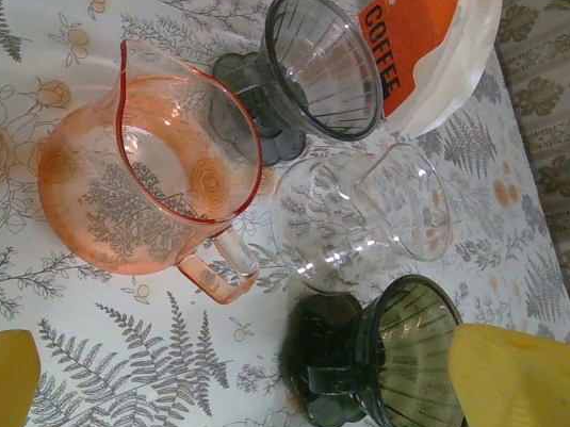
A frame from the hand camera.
1. Which way does the jug at pixel (x=146, y=194) slide in the picture if it's pulled toward the green dripper at pixel (x=402, y=364), left or right?
right
2. If this photo were flipped left-to-right, would the jug at pixel (x=146, y=194) be to the left or right of the grey dripper at pixel (x=316, y=66)?
right
3. If the green dripper at pixel (x=402, y=364) slides left in the image, does the sideways gap between it and the grey dripper at pixel (x=316, y=66) get smaller?
yes
4. With the gripper at the image centre, which of its sides is more likely to bump the bag at pixel (x=423, y=34), left or right?
right
